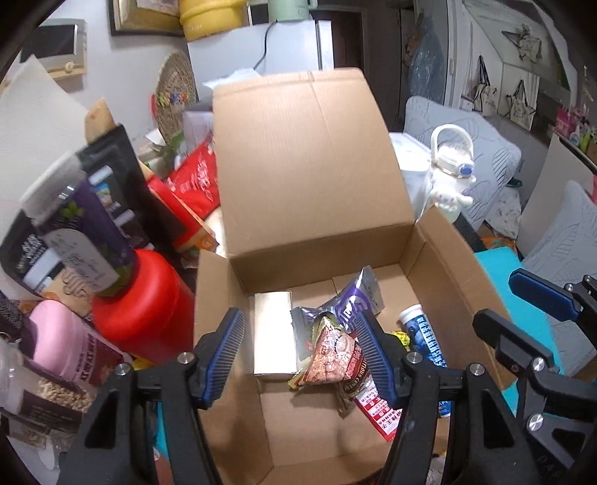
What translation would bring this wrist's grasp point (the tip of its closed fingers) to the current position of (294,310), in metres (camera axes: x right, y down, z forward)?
(-0.003, 0.027, 0.106)

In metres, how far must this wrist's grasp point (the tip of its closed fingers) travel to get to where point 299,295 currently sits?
0.17

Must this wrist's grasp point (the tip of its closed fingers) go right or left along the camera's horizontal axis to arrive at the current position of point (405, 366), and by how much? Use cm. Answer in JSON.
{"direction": "right", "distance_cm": 4.0}

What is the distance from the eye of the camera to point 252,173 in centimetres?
24.9

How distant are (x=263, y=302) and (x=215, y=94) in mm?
291

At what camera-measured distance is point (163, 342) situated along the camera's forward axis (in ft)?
0.54

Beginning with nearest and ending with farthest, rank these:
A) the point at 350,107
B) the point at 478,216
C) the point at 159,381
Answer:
the point at 159,381, the point at 350,107, the point at 478,216

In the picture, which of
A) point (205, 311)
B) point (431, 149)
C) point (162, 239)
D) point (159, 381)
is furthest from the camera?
point (431, 149)

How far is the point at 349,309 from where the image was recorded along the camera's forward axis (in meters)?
0.24

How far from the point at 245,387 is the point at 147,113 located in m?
0.72

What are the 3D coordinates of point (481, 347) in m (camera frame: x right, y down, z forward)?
(0.185, 0.096, 0.160)

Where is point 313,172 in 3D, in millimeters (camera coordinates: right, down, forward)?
(19, -93, 253)

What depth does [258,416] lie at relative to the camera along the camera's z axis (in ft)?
0.61

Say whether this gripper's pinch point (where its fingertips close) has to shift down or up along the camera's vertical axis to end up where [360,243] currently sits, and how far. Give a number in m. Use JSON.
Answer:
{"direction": "up", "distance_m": 0.046}

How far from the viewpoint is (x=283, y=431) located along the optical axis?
7.64 inches

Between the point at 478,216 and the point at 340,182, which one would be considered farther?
the point at 478,216

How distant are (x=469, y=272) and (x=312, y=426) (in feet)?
0.76

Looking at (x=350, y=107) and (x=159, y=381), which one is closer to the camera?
(x=159, y=381)

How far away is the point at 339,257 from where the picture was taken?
0.28 meters

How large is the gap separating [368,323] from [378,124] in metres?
0.27

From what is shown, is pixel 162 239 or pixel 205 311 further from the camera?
pixel 162 239

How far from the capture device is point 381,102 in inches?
99.92

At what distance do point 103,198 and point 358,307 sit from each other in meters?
0.30

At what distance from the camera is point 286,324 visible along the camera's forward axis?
0.789 feet

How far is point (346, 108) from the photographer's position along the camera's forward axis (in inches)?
10.21

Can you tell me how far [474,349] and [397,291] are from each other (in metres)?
0.14

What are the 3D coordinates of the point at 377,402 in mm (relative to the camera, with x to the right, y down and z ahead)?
(87, 163, 199)
